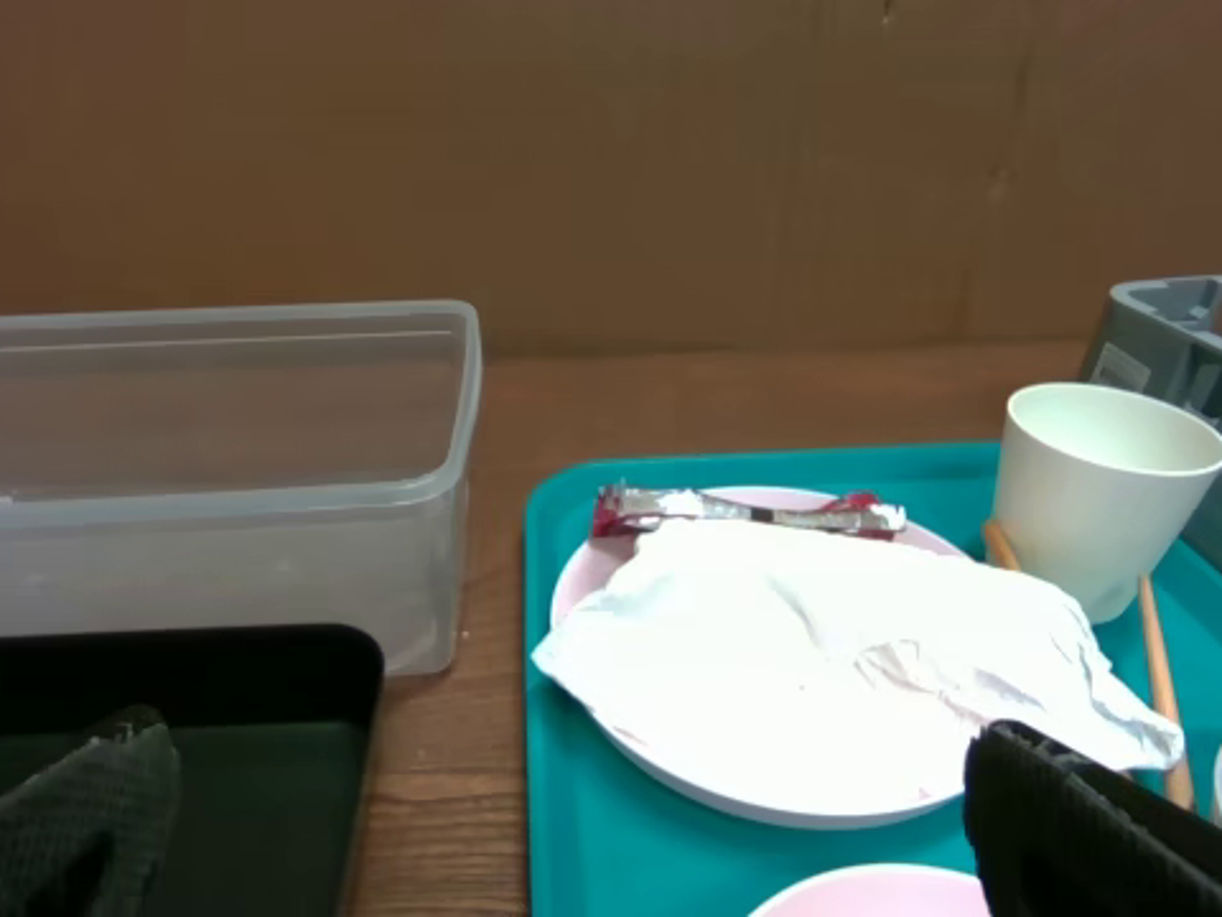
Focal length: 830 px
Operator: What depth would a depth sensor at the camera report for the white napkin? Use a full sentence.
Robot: In camera coordinates, the white napkin has a depth of 29.6 cm.
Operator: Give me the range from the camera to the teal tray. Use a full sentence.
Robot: The estimated depth of the teal tray from the camera is 26.5 cm.
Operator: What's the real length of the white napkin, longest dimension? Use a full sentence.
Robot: A ruler laid along the white napkin would read about 20.2 cm.
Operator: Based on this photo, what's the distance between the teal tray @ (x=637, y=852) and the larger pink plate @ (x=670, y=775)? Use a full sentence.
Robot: A string stretched from the teal tray @ (x=637, y=852) to the larger pink plate @ (x=670, y=775) would measure 2.8 cm.
